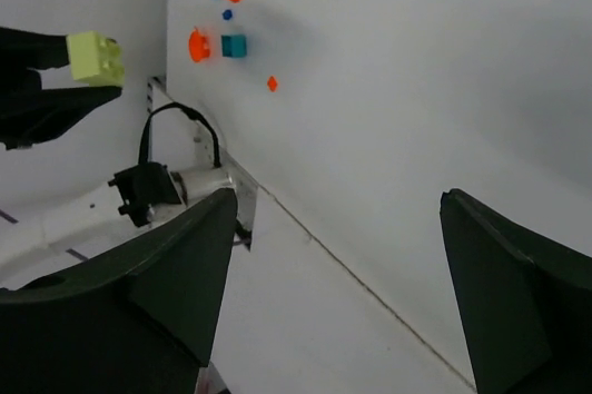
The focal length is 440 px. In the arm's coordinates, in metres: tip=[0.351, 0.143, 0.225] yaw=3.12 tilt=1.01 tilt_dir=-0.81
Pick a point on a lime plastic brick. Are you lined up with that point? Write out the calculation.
Lime plastic brick: pixel (95, 55)
Spot straight below the gripper: (590, 115)
Error right in the image ≈ -0.238 m
Error up in the image ≈ 0.043 m
Image right, in the arm's axes = (cos(yaw), sin(yaw)) = (cos(3.12), sin(3.12)) = (-1.000, 0.022)
Image up, in the arm's axes = (-sin(yaw), cos(yaw)) = (-0.022, -1.000)
Move = error right · image right + error up · image up = -0.238 · (-1.000, 0.022) + 0.043 · (-0.022, -1.000) = (0.237, -0.048) m
New position = tip + move = (0.351, 0.143) + (0.237, -0.048) = (0.588, 0.095) m
Distance to move = √(0.237² + (-0.048)²) = 0.242 m
Lined up (within 0.02 m)? 0.242 ≥ 0.02, so no
